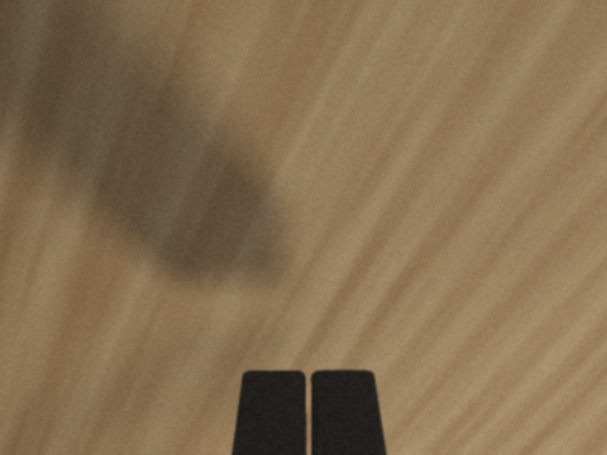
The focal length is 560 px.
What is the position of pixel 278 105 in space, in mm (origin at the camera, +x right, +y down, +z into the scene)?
(-5, -24, 112)

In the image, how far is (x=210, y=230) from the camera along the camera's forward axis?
0.13 meters

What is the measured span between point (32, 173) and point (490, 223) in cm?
10.0

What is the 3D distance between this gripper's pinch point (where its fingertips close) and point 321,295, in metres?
0.03

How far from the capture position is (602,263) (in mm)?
133

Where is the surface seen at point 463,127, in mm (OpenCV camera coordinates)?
(33, -20, 115)

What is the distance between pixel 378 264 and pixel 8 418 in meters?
0.11

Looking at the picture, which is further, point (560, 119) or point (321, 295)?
point (321, 295)

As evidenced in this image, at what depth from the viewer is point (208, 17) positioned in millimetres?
104

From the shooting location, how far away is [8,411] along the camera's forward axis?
0.16 m

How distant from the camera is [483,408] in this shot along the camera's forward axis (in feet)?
0.52

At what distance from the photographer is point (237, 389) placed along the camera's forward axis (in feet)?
0.50

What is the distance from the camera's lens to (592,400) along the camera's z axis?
156 millimetres

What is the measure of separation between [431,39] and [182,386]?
4.20 inches

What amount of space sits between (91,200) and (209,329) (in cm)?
4.3

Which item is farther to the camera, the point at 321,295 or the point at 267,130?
the point at 321,295

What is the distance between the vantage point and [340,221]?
0.414ft

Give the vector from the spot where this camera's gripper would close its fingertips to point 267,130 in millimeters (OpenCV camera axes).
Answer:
(-8, -57, -4)

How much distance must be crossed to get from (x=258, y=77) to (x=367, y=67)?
2.1 cm

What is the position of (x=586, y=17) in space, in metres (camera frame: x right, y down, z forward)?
(0.052, -0.039, 0.104)

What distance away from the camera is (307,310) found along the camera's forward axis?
139 millimetres

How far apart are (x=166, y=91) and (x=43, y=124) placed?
2.7cm
